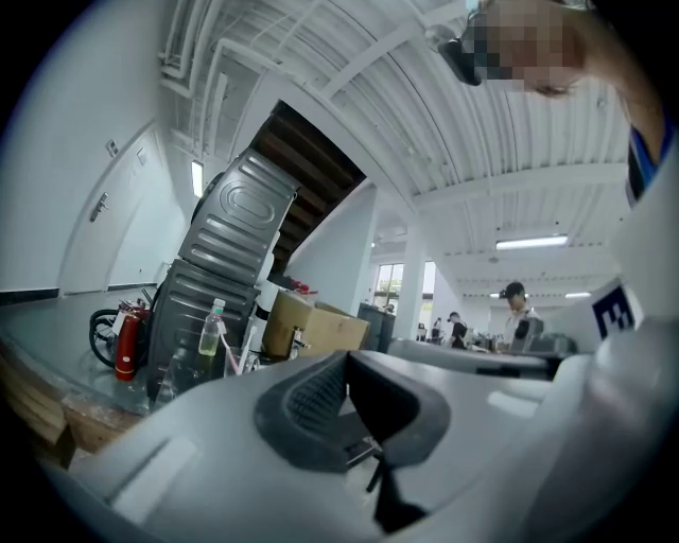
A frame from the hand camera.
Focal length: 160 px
Does the spot seen at [228, 354] fall at a range of less than 3 feet from the camera?
yes
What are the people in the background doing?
Seemingly working at tables
What's the distance to the spot at [362, 331] from the camera position?
The z-distance from the camera to the spot at [362, 331] is 3.8 feet.
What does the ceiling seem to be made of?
White corrugated metal
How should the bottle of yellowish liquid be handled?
Grip it gently around the middle and keep it upright so it doesn't spill.
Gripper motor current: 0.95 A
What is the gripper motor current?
0.95 A
How far back from the lens is the spot at [208, 178]?
The spot at [208, 178] appears at a camera distance of 7.0 feet.
